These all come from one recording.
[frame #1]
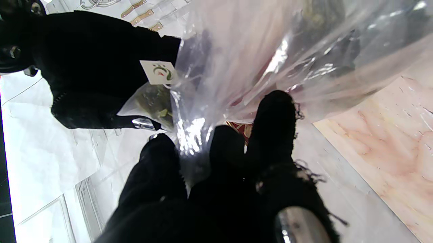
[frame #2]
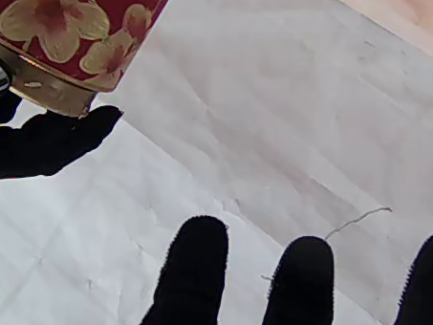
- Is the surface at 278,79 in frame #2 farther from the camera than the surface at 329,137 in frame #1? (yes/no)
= Yes
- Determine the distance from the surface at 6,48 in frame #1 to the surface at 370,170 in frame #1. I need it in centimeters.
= 55.4
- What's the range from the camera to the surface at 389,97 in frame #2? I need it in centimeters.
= 53.4
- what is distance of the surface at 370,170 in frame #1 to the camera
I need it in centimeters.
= 38.2
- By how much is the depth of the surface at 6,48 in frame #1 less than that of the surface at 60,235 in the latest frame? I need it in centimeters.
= 48.1
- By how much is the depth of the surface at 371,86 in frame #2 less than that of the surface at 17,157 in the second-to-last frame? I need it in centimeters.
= 9.5
